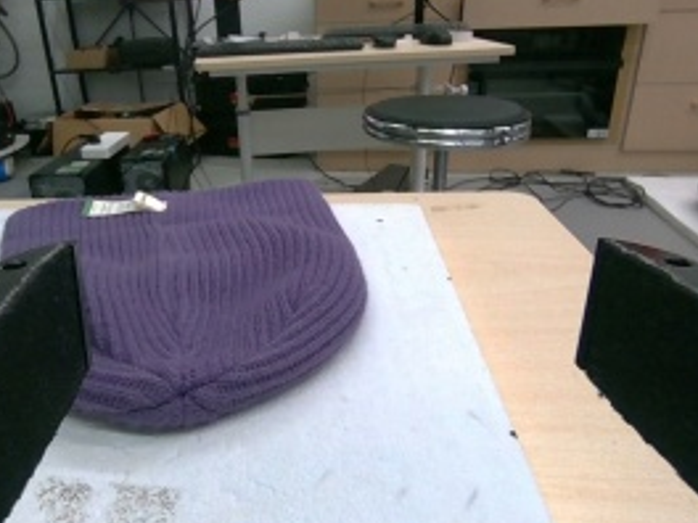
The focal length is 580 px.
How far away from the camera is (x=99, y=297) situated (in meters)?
0.259

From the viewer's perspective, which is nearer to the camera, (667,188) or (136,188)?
(136,188)

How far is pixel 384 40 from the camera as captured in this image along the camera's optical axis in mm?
1526

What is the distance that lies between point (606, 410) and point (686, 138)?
2.704 m

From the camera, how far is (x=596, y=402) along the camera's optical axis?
0.273 m

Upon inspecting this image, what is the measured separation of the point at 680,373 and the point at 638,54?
2.728 meters

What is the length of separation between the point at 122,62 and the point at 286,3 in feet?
2.951

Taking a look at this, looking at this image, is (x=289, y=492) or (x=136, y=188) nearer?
(x=289, y=492)

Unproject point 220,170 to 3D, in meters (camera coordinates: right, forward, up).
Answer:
(-0.615, 2.671, 0.435)

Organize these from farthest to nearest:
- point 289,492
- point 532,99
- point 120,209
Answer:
point 532,99
point 120,209
point 289,492

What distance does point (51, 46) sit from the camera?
2981 mm

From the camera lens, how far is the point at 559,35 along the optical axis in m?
2.476

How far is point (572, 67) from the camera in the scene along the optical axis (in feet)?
8.346

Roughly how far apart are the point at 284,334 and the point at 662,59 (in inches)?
105.04

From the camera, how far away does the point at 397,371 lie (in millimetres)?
261

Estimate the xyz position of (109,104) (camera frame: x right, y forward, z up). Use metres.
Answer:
(-1.336, 3.033, 0.879)

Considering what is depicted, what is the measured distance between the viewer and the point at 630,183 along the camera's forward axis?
2.467m

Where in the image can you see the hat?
[215,291]
